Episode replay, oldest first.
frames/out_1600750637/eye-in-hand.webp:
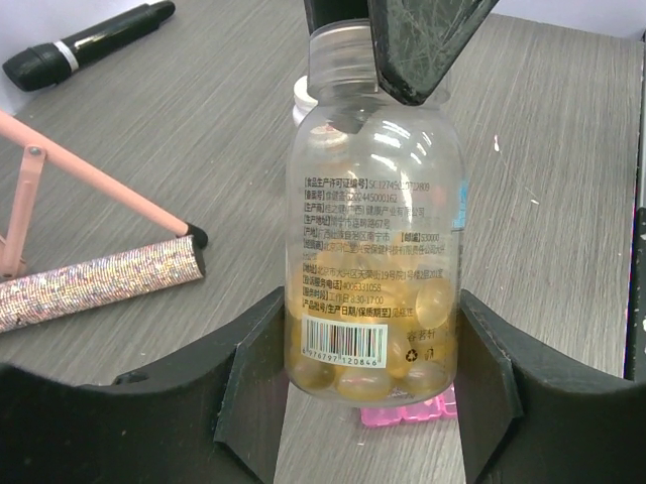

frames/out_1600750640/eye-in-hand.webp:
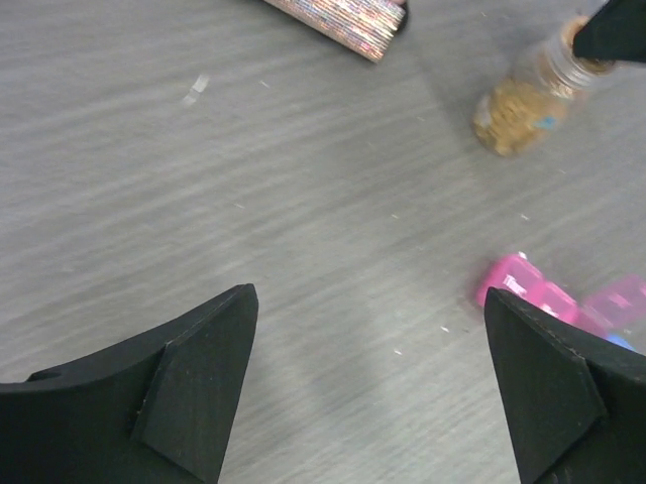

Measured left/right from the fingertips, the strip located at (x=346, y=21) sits 1.6cm left.
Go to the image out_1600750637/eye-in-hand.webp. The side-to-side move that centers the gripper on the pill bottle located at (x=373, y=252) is 0.2cm right.
